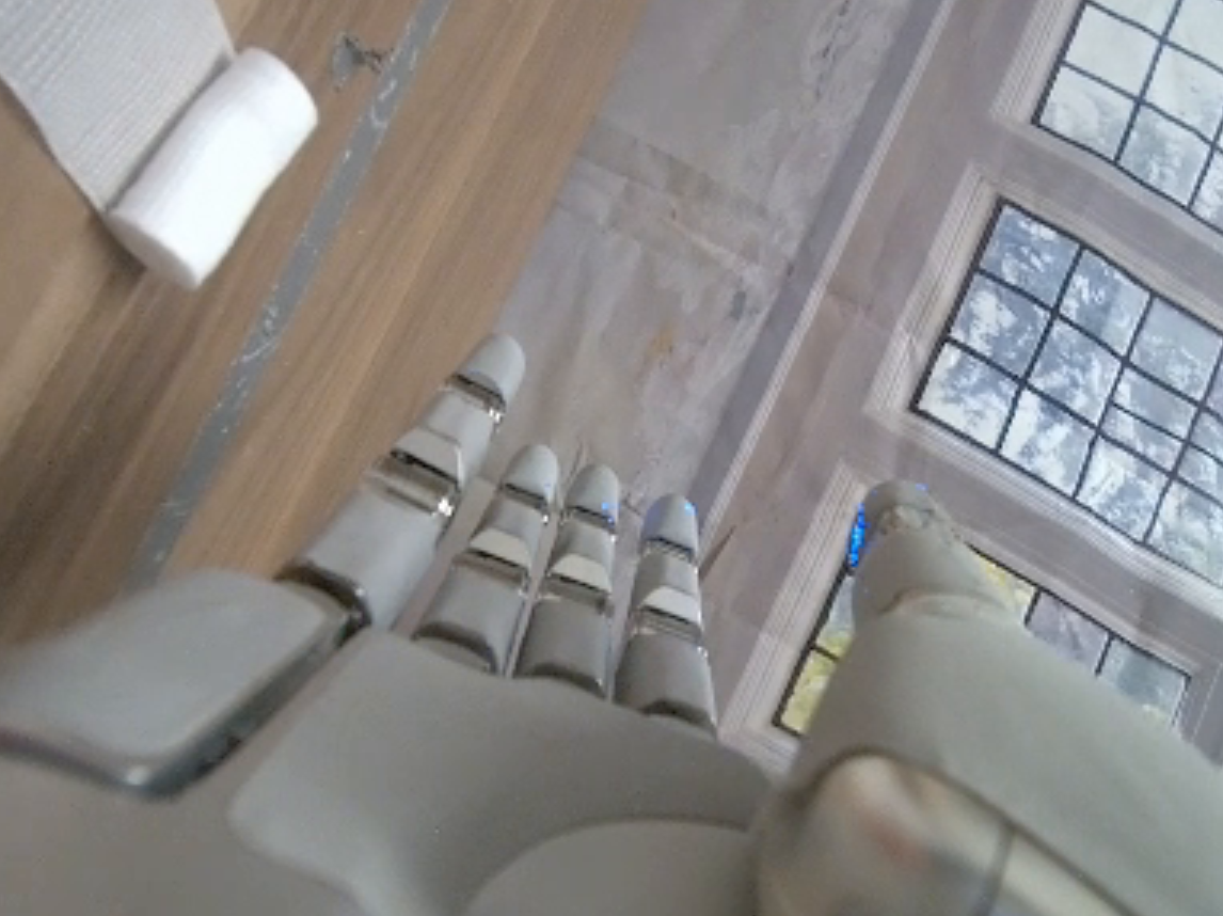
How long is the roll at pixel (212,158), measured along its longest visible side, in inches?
About 2.2 inches.

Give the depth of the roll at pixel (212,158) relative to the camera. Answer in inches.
About 6.6 inches.

